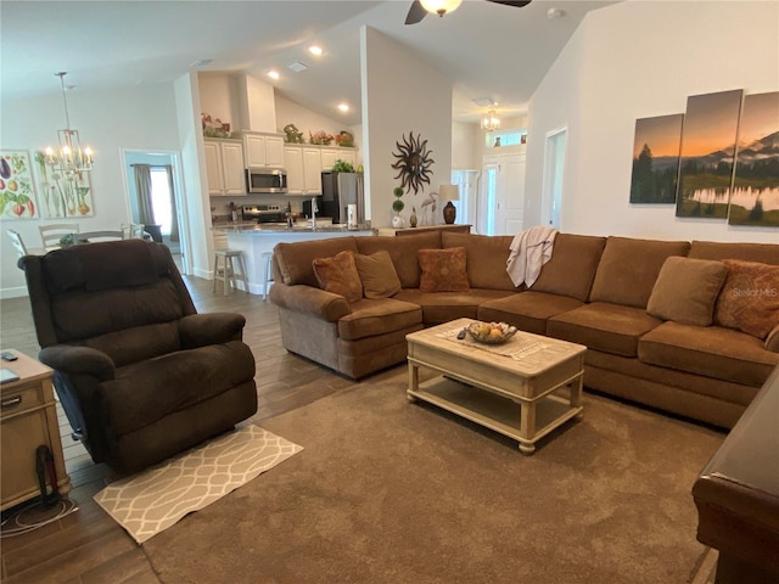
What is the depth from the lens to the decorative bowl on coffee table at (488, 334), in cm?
264.6
